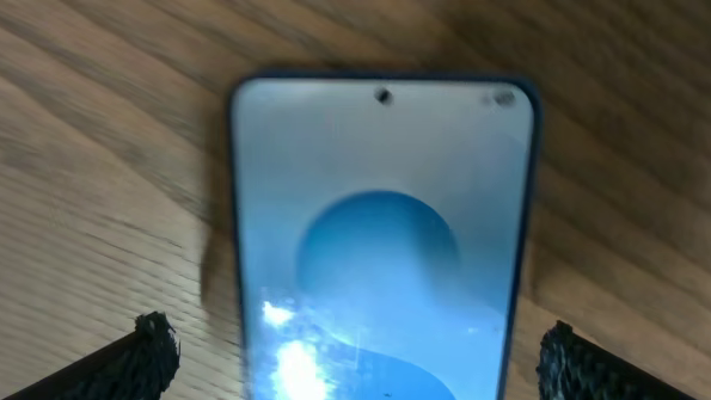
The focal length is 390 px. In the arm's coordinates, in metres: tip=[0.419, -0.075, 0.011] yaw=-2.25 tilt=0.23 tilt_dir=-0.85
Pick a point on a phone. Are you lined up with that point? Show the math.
Phone: at (384, 160)
Spot straight below the gripper: (351, 325)
Gap right in the picture ~ 0.008 m
Gap up in the picture ~ 0.046 m
Picture right, in the arm's axes = (cos(yaw), sin(yaw)) = (cos(-2.25), sin(-2.25)) = (-0.628, -0.778)
Picture up, in the arm's axes = (-sin(yaw), cos(yaw)) = (0.778, -0.628)
Move = gap right * picture right + gap up * picture up = 0.008 * (-0.628, -0.778) + 0.046 * (0.778, -0.628) = (0.031, -0.035) m
Goal = tip + move = (0.419, -0.075) + (0.031, -0.035) = (0.450, -0.110) m
Length of the move = sqrt(0.031**2 + (-0.035)**2) = 0.047 m
Lined up (within 0.02 m)? 0.047 >= 0.02, so no
